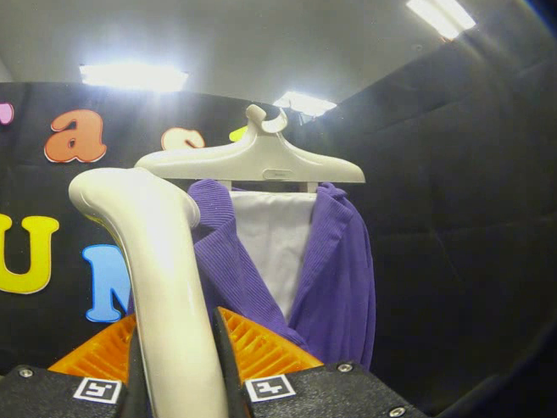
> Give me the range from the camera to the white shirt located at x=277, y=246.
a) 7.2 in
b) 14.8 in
b)
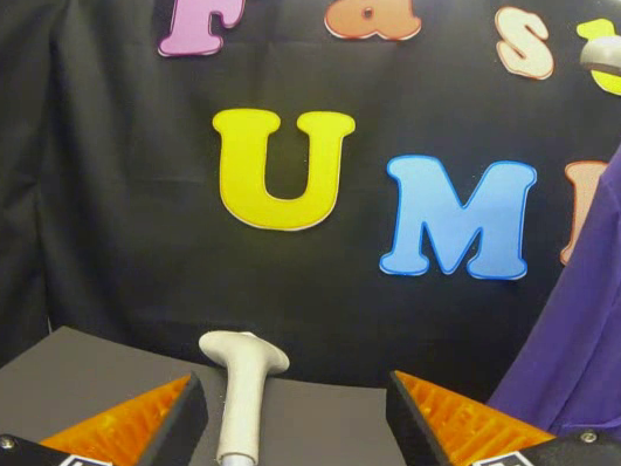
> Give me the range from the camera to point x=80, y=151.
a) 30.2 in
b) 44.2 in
a)
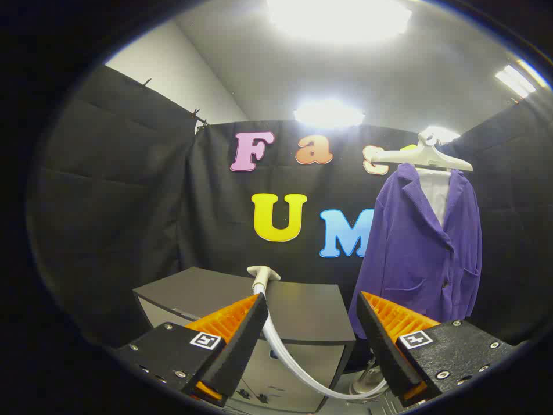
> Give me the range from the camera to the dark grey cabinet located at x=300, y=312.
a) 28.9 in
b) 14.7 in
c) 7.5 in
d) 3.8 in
b)
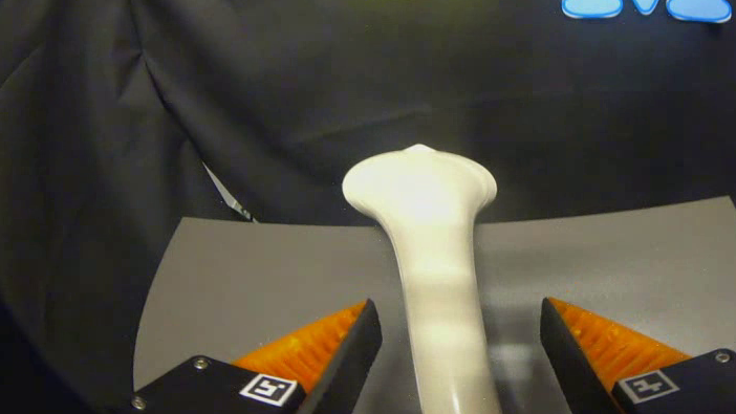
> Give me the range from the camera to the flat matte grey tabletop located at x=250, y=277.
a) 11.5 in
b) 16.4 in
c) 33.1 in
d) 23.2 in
a)
